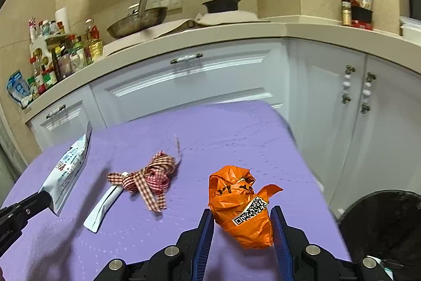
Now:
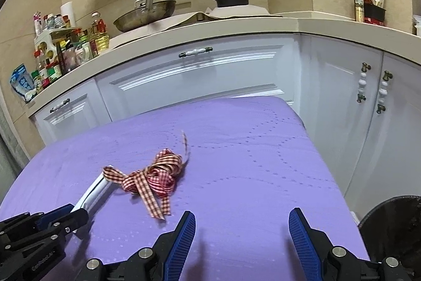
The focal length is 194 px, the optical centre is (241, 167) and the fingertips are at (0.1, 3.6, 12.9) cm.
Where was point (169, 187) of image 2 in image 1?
[164, 184]
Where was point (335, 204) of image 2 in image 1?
[313, 201]
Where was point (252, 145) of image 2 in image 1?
[237, 146]
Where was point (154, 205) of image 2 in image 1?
[151, 200]
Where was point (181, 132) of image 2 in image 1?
[174, 136]
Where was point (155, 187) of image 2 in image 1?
[152, 185]
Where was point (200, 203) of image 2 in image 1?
[191, 198]
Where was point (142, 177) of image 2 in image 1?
[140, 175]
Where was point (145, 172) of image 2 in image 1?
[143, 172]
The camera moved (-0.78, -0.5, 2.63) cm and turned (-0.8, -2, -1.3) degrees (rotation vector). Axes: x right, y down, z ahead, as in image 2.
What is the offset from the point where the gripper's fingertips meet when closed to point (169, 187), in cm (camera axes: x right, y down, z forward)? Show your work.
In image 1: (164, 184)
Lens distortion: small
Without the rotation = (164, 184) rotated by (0.8, 2, 1.3) degrees = (171, 179)
Disparity in y = 179 − 187 = -8 px, too small to triangulate
Estimated depth ≈ 18.5 cm
Right of the camera ≈ -7.3 cm
Down from the camera ≈ 2.0 cm
From the fingertips = (right, down, depth) − fingertips = (-7.3, 2.0, 18.5) − (0.1, 3.6, 12.9) = (-7.4, -1.6, 5.6) cm
Between the fingers? no
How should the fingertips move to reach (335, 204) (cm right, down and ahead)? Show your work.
In image 1: (313, 201)
Lens distortion: too large to triangulate
Estimated depth ≈ 16.3 cm
Right of the camera ≈ 8.7 cm
Down from the camera ≈ 3.5 cm
From the fingertips = (right, down, depth) − fingertips = (8.7, 3.5, 16.3) − (0.1, 3.6, 12.9) = (8.6, -0.1, 3.4) cm
Between the fingers? no
